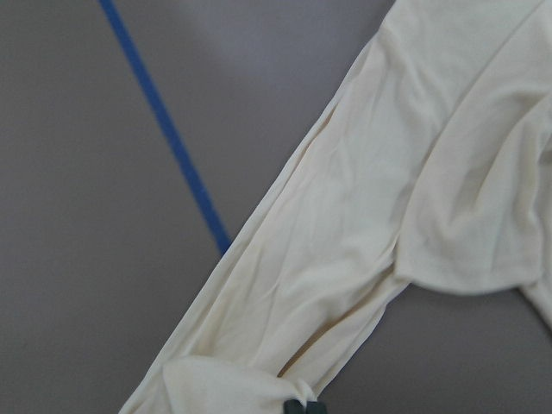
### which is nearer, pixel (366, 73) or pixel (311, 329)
pixel (311, 329)

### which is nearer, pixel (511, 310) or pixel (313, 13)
pixel (511, 310)

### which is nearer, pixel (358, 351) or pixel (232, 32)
pixel (358, 351)

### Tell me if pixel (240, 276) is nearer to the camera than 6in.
No

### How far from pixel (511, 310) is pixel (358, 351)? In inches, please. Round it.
4

